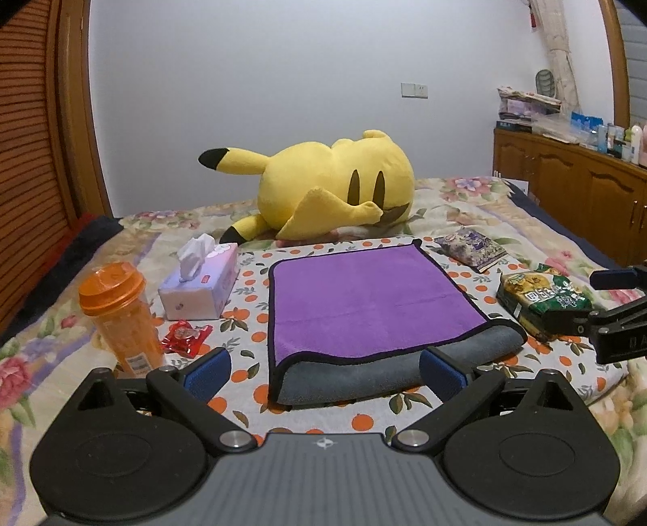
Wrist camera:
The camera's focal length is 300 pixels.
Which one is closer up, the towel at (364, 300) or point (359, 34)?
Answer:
The towel at (364, 300).
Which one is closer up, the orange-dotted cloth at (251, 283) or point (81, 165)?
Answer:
The orange-dotted cloth at (251, 283).
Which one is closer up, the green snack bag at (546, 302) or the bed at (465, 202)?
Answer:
The green snack bag.
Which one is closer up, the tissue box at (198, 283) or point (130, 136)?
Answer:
The tissue box at (198, 283).
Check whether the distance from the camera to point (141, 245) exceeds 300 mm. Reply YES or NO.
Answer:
YES.
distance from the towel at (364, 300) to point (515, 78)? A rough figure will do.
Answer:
84 in.
